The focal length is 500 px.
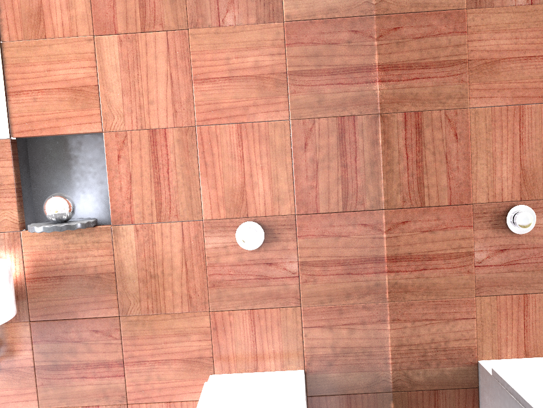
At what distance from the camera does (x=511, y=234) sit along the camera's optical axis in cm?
72

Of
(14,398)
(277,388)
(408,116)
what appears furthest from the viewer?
(14,398)

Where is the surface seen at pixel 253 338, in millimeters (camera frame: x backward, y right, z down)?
(-1746, -61, 464)

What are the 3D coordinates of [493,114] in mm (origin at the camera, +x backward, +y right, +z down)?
(-755, 335, -135)

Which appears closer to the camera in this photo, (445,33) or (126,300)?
(445,33)

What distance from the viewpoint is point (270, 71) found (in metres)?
1.67

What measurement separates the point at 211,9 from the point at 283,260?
87 centimetres

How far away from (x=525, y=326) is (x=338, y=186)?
1024 millimetres

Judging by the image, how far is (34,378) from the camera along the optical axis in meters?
1.79

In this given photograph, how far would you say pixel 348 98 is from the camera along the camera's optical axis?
166cm

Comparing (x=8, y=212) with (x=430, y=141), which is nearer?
(x=430, y=141)

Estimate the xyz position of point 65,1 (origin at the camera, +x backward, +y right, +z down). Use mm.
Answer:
(-1673, -683, -670)

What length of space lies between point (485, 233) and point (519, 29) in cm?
32

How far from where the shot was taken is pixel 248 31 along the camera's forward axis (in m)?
1.66

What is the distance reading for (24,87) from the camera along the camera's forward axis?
170cm

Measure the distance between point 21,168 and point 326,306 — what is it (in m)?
1.17

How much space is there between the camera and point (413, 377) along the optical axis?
1.40 metres

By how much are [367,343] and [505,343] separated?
3.28ft

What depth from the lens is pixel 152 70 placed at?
66.2 inches

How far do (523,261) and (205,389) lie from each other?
1.17 metres

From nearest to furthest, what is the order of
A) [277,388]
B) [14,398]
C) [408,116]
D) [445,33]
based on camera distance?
[445,33] → [408,116] → [277,388] → [14,398]

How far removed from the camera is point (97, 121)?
67.0 inches

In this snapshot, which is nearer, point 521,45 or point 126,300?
point 521,45
